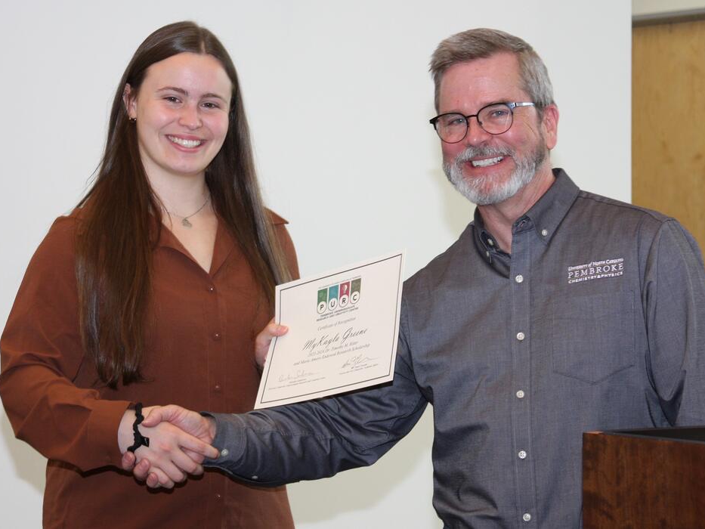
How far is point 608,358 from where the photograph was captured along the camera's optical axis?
1.74 metres

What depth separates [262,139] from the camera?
3.70 m

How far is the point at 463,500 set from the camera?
1.85 metres

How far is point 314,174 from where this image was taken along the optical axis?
3727 mm

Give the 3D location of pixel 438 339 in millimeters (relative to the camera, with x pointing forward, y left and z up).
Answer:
(1963, -196, -171)

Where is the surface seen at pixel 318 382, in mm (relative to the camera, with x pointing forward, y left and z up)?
(1891, 75, -260)

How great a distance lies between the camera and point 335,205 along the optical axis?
12.2ft

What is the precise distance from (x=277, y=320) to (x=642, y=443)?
1151 millimetres

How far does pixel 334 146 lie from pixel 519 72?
1.78 m

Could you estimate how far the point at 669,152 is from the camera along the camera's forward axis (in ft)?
14.0

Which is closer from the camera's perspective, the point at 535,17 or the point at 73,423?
the point at 73,423

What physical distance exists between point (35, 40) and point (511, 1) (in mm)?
1944

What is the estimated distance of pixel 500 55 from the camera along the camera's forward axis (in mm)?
2002

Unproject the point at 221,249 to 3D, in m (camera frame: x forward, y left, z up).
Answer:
(2.21, 0.34, 0.04)

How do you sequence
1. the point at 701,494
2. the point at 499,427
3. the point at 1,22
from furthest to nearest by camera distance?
the point at 1,22
the point at 499,427
the point at 701,494

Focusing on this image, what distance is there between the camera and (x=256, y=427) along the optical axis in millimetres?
2001

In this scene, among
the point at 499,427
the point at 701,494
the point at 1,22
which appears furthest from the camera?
the point at 1,22

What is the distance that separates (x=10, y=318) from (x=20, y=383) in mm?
164

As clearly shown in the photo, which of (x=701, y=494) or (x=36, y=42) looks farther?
(x=36, y=42)

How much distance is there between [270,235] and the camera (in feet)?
7.61

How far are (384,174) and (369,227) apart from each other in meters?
0.24

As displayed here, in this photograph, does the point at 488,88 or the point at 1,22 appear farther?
the point at 1,22

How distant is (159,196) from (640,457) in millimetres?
1488
